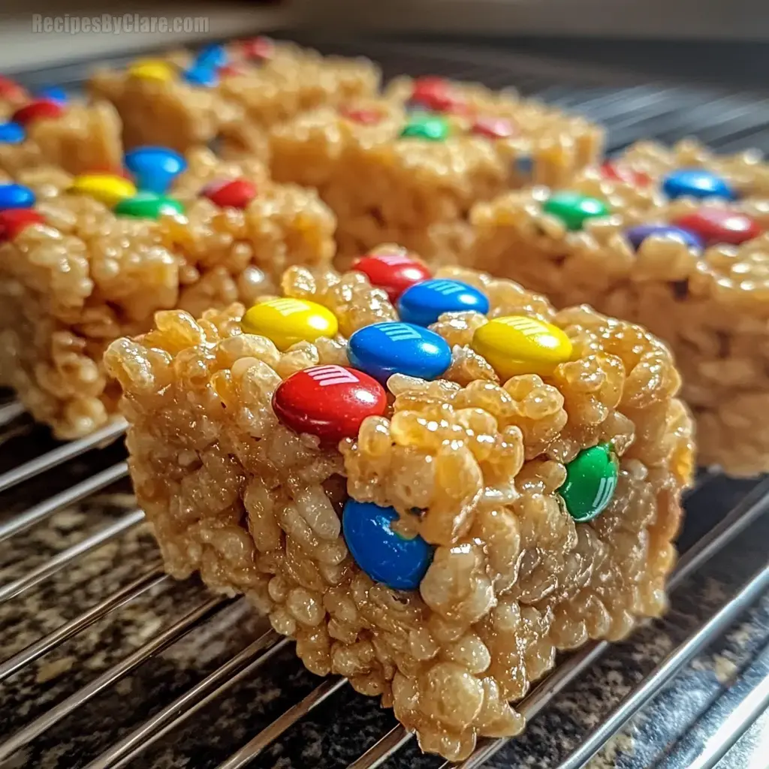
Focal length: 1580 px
Operator: From end to end, how long is the red m&m candy seen at (328, 402)?
Robot: 1.4 cm
Operator: From end to end, how long is the yellow m&m candy seen at (521, 345)?
Robot: 1.3 cm
Operator: From end to end, how long is the blue m&m candy seen at (398, 351)?
Robot: 1.3 cm
Operator: In the actual world, the red m&m candy seen at (328, 402) is how far from the green m&m candy seen at (589, 482)?
Robot: 3.6 cm
Operator: I'd like the distance from the camera to the red m&m candy seen at (328, 402).
Robot: 19.4 cm
Operator: what's the real distance the blue m&m candy seen at (398, 351) to the yellow m&m candy seen at (521, 345)
Robot: 1.6 cm
